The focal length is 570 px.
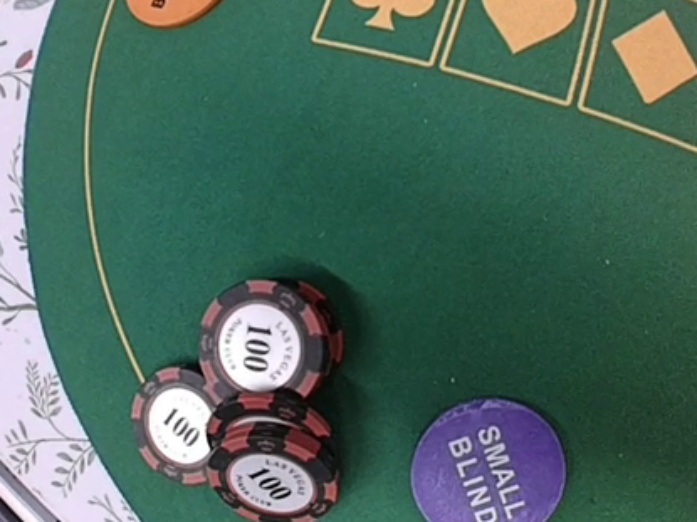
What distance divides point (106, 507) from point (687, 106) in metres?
0.25

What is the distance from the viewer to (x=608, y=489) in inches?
6.00

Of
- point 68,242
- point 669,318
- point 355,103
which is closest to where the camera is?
point 669,318

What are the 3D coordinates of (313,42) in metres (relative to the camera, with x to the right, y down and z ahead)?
(-0.012, -0.074, 0.185)

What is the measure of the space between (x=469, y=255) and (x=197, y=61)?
0.12m

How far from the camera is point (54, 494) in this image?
0.20 meters

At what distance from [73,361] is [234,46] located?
0.13 metres

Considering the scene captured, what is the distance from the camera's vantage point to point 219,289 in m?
0.19

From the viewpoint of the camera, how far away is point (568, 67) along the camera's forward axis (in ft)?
0.54

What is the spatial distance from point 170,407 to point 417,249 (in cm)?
9.5

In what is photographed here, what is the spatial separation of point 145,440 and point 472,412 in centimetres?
10.9

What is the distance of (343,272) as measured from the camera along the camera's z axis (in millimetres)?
177

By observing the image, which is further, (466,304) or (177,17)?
(177,17)

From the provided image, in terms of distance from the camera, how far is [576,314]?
0.16 meters

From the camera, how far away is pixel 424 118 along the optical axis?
17.4cm

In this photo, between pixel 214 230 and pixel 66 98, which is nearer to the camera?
pixel 214 230

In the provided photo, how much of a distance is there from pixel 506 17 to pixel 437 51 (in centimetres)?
2.6

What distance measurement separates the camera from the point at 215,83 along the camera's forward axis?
7.58 inches

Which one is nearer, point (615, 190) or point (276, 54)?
point (615, 190)

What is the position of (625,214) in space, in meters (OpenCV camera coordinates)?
(0.083, -0.015, 0.158)

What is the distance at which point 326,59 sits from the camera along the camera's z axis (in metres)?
0.18

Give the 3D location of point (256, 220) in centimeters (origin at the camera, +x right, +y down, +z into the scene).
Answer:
(-3.0, -1.3, 18.4)

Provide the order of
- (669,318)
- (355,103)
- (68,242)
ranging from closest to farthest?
(669,318) → (355,103) → (68,242)
